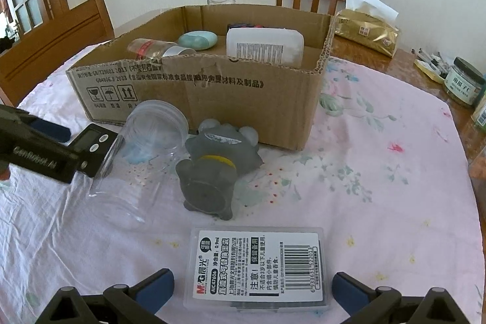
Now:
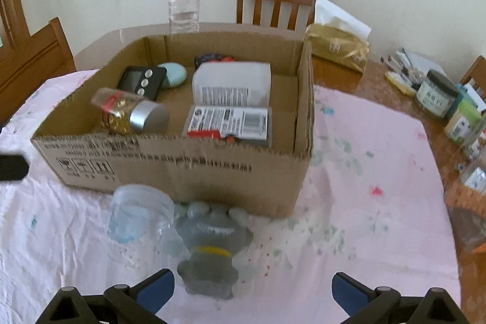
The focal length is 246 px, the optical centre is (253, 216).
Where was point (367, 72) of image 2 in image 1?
[396, 57]
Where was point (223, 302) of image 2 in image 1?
[221, 222]
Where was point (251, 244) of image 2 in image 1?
[260, 171]
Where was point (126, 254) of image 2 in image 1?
[134, 173]
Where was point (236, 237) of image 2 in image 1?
[242, 151]
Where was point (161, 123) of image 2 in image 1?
hidden
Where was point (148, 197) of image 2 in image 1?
[163, 110]
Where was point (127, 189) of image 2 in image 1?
[145, 104]
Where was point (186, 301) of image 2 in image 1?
[182, 217]
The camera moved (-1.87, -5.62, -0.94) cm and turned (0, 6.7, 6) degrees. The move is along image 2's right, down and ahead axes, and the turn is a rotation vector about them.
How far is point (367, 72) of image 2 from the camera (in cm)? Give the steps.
Match in image 1: (396, 57)
Lens distortion: too large to triangulate
Estimated depth ≈ 39.1 cm
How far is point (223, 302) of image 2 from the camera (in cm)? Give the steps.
Match in image 1: (221, 222)
Lens distortion: small
Corrected for the turn = (221, 222) rotated by (0, -6.7, -6) degrees = (192, 227)
Shift in y = 227 − 302 = -75 px
Pixels from centre = 227 − 216 = 11 px
Depth = (focal length × move down − pixels from centre × move ahead) / shift = (246 × (-5.62) − 11 × (-0.94)) / (-75) = (-1382.52 − (-10.34)) / (-75) = -1372.18 / (-75) = 18.3 cm
